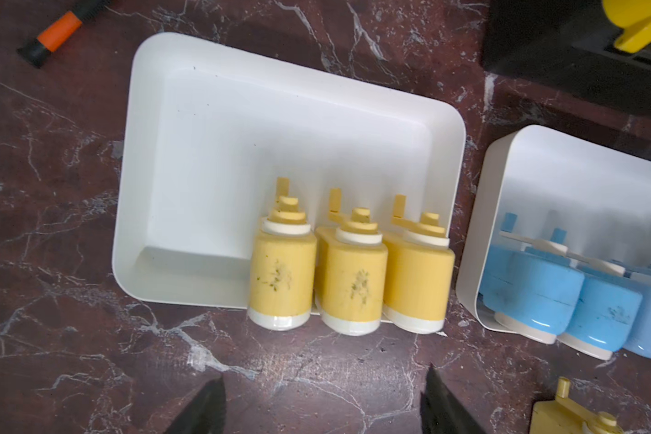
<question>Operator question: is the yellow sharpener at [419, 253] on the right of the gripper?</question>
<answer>Yes.</answer>
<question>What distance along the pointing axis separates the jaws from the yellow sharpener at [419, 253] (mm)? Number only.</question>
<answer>130</answer>
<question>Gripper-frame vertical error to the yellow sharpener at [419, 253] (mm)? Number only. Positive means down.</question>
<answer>37</answer>
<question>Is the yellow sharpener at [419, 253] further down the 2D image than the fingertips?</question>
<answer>No.</answer>
